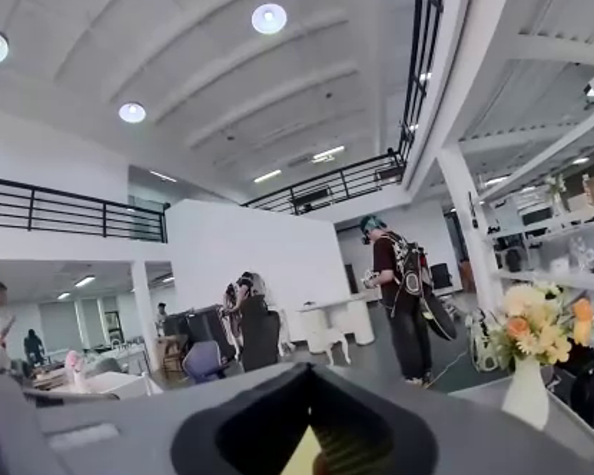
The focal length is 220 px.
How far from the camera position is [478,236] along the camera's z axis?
201.6 cm

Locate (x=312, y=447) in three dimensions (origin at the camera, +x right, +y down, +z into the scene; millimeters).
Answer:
(38, 579, 441)

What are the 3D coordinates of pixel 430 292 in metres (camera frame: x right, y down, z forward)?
(1.106, 0.442, 1.575)

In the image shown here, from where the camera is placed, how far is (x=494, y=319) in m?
1.516

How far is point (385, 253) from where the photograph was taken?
165.6 centimetres

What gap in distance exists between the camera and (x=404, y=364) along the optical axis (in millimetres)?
1556

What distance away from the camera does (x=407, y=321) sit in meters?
1.550

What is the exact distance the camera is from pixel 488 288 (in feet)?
6.226

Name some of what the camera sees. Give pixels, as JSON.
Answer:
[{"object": "flower", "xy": [538, 321]}]

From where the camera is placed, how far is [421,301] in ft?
5.082

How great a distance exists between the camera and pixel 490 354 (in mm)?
1242
